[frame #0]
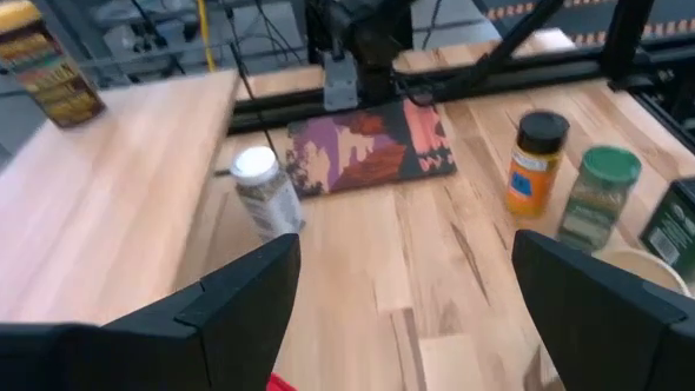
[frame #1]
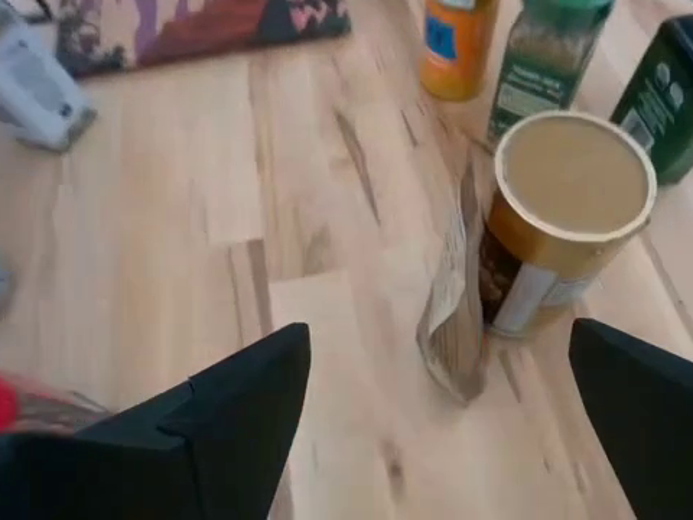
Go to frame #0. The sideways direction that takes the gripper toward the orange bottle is right.
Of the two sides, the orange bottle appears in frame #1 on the right.
